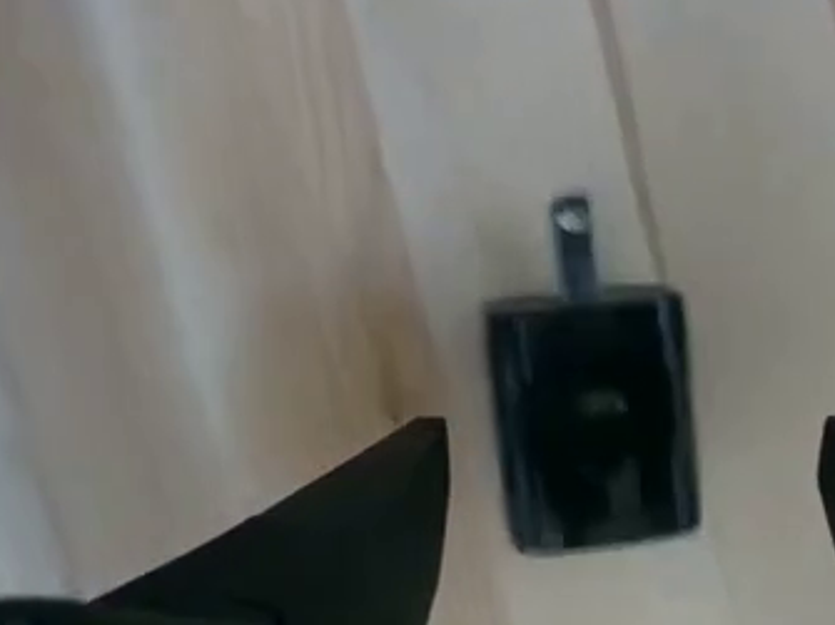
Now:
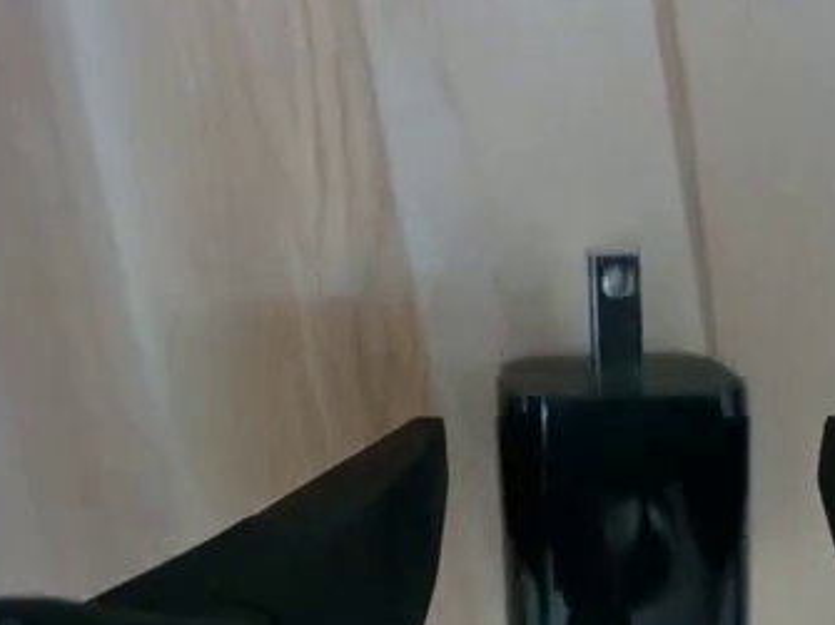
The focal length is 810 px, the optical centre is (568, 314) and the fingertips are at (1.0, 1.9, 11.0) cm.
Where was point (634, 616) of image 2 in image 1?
[605, 489]
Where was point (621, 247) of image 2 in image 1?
[572, 190]
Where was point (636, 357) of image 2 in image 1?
[592, 277]
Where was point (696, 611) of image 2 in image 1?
[653, 480]
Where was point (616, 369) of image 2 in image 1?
[577, 288]
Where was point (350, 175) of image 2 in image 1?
[346, 155]
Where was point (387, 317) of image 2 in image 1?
[387, 274]
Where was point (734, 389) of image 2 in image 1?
[672, 299]
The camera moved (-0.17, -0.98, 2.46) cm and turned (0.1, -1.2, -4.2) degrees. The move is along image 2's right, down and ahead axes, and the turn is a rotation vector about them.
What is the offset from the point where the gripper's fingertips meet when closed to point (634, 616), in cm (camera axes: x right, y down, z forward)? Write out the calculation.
In image 1: (605, 489)
Lens distortion: small
Corrected for the turn = (605, 489) rotated by (-0.1, 1.2, 4.2) degrees = (609, 494)
Shift in y = 494 - 616 = -122 px
Pixels from centre = 494 - 314 = 180 px
Depth = (focal length × move down - pixels from centre × move ahead) / shift = (810 × (-0.98) - 180 × 2.46) / (-122) = (-793.8 - 442.8) / (-122) = -1236.6 / (-122) = 10.1 cm
Right of the camera = (x - centre x) × depth / focal length = (634 - 568) × 10.1 / 810 = 0.8 cm
Down from the camera = (y - centre y) × depth / focal length = (616 - 314) × 10.1 / 810 = 3.8 cm
Offset = (right, down, depth) - fingertips = (0.8, 3.8, 10.1) - (1.0, 1.9, 11.0) = (-0.2, 1.9, -0.9) cm
Would the fingertips close on that exact spot? maybe
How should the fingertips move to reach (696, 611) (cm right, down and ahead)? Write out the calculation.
In image 1: (653, 480)
Lens distortion: small
Corrected for the turn = (653, 480) rotated by (-0.1, 1.2, 4.2) degrees = (658, 488)
Shift in y = 488 - 611 = -123 px
Pixels from centre = 488 - 314 = 174 px
Depth = (focal length × move down - pixels from centre × move ahead) / shift = (810 × (-0.98) - 174 × 2.46) / (-123) = (-793.8 - 428.04) / (-123) = -1221.84 / (-123) = 9.9 cm
Right of the camera = (x - centre x) × depth / focal length = (696 - 568) × 9.9 / 810 = 1.6 cm
Down from the camera = (y - centre y) × depth / focal length = (611 - 314) × 9.9 / 810 = 3.6 cm
Offset = (right, down, depth) - fingertips = (1.6, 3.6, 9.9) - (1.0, 1.9, 11.0) = (0.6, 1.7, -1.1) cm
Would the fingertips close on that exact spot? maybe
